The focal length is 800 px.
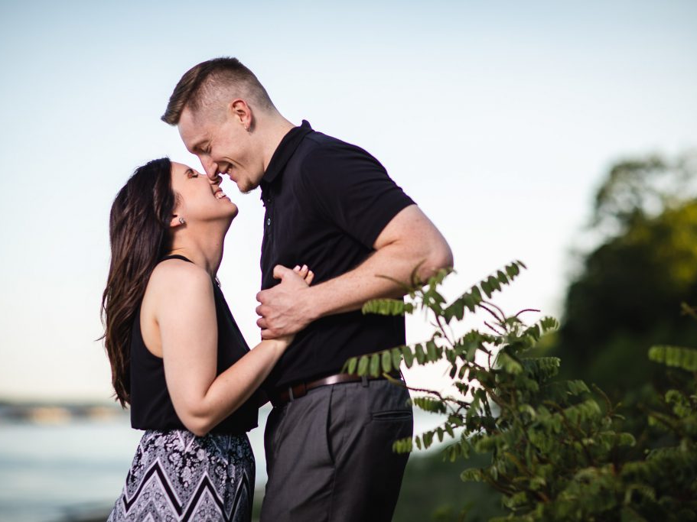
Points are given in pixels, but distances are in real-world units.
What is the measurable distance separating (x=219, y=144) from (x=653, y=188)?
54928 mm

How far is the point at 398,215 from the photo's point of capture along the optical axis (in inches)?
133

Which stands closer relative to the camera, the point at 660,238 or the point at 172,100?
the point at 172,100

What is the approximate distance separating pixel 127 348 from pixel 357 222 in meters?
1.38

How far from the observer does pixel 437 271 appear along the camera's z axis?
3.28 m

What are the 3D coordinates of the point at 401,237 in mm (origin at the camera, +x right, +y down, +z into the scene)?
(219, -98, 3327)

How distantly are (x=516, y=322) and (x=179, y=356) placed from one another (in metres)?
1.54

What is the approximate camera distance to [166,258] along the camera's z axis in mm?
3792

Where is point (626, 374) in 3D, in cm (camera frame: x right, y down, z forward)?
(881, 359, 2536)

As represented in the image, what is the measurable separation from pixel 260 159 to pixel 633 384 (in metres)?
19.8

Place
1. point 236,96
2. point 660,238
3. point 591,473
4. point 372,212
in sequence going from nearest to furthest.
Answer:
point 591,473 → point 372,212 → point 236,96 → point 660,238

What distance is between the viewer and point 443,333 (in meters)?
2.73

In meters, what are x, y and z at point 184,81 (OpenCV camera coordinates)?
(-0.84, -0.93, 4.15)

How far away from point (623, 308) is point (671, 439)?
43.5 m

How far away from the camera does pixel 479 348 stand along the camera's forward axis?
2658mm

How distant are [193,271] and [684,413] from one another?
2.11 meters

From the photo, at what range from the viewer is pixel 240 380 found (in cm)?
349

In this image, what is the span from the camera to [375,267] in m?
3.32

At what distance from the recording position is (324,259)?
3705mm

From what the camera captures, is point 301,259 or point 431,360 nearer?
point 431,360

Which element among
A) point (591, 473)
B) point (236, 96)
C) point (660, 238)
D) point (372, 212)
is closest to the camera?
point (591, 473)

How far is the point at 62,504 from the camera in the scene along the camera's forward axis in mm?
27962

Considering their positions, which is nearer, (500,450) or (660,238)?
(500,450)
